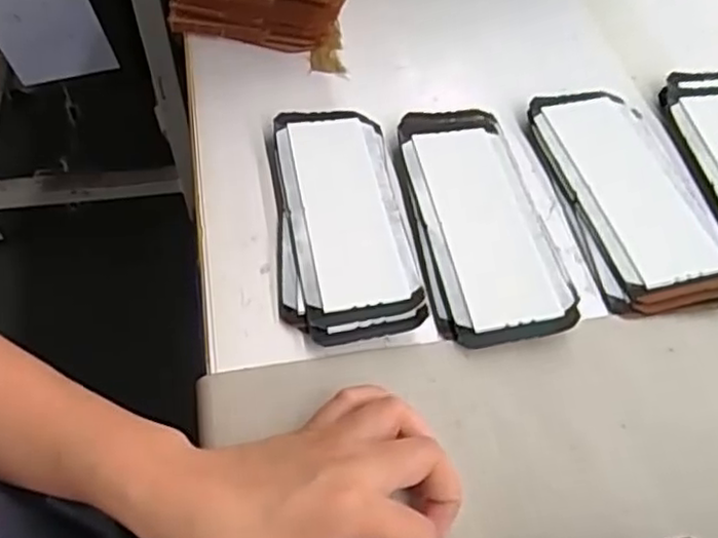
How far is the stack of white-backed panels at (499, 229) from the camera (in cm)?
45.3
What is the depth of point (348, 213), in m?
0.448
